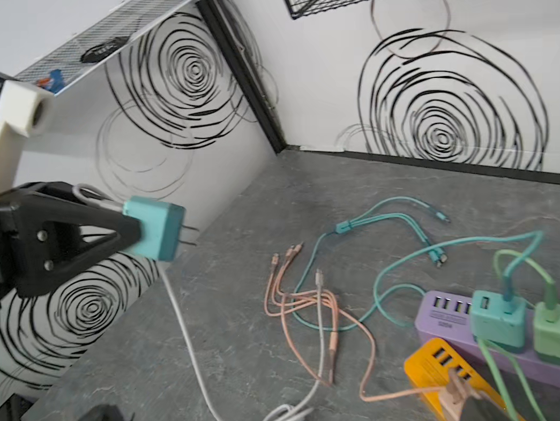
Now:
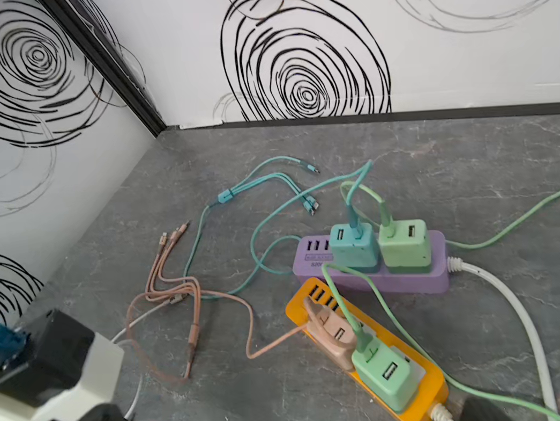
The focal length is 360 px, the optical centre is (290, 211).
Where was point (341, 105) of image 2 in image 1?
[480, 154]
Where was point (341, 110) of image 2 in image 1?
[479, 160]
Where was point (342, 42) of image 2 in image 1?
[497, 91]
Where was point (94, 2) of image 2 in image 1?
[248, 28]
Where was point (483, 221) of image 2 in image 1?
out of view
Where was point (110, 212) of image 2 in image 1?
[228, 217]
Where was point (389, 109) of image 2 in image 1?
[539, 167]
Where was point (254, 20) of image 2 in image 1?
[402, 59]
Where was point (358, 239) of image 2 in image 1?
[507, 314]
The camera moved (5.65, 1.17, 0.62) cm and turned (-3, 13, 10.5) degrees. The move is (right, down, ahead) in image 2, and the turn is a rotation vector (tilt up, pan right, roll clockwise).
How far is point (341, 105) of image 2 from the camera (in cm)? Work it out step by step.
Same point in image 1: (480, 154)
Lens distortion: small, but non-square pixels can throw off triangulation
Estimated depth ≈ 60.6 cm
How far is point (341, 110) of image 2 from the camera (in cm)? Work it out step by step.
Same point in image 1: (479, 160)
Lens distortion: small, but non-square pixels can throw off triangulation
Estimated depth ≈ 61.3 cm
